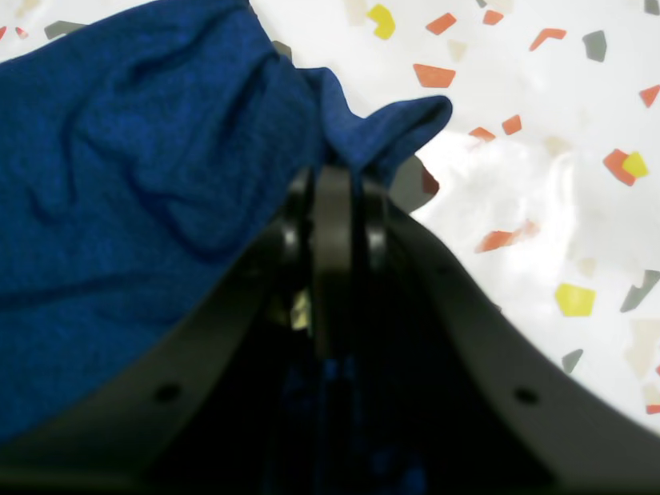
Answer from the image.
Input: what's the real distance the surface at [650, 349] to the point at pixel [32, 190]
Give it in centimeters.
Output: Somewhere around 21.7 cm.
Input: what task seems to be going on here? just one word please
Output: folding
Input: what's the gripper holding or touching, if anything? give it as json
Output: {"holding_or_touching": "blue cloth"}
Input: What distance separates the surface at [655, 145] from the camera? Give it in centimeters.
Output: I'd estimate 13.6 cm.
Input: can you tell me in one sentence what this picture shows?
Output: a close-up from above of a dark gripper over a crumpled navy blue cloth, which lies on a white surface speckled with orange, yellow, grey and beige chips.
